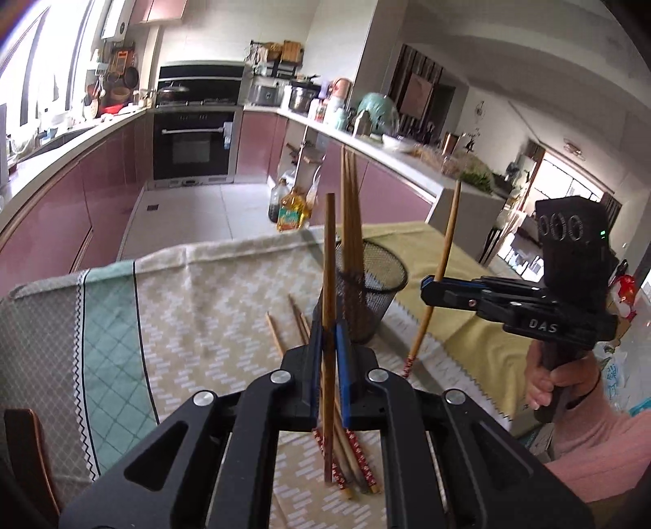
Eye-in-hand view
How far is point (444, 294) from me, looking through this camera?
From the lens, point (444, 294) is about 0.166 m away.

Let me know the depth of point (542, 238).
Point (542, 238) lies at roughly 0.170 m from the camera.

Tell me the distance from the viewpoint to point (193, 222).
Point (193, 222) lies at roughly 1.624 m from the camera.

Along the viewing direction, how far away is point (399, 468)?
The distance between the lens and point (399, 468) is 0.042 m.

what is distance of point (407, 165) to the camera
Looking through the camera, point (407, 165) is about 0.866 m away.

Can you tell me which is farther away, point (468, 249) or point (498, 413)?
Given point (468, 249) and point (498, 413), the farther one from the lens is point (468, 249).

Find the real distance, not the image one, between point (444, 294) and point (542, 238).
In the real scene, point (444, 294) and point (542, 238) are separated by 0.126 m, point to point.

